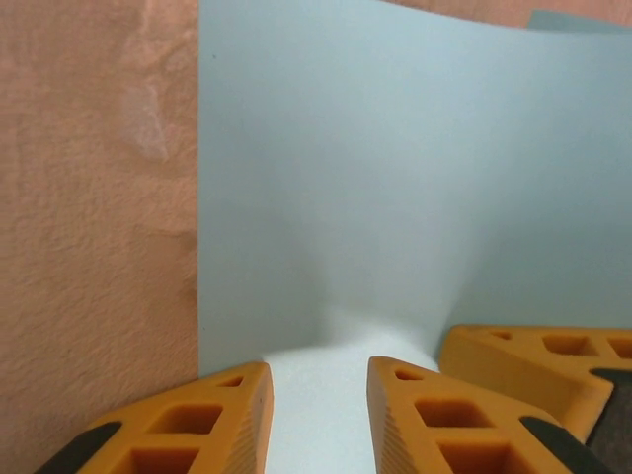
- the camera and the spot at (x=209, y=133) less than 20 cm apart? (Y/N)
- Y.
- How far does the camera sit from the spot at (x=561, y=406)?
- 7.7 cm.
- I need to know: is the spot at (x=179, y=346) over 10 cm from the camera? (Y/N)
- N.
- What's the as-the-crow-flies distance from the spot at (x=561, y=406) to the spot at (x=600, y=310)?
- 7.6 cm.
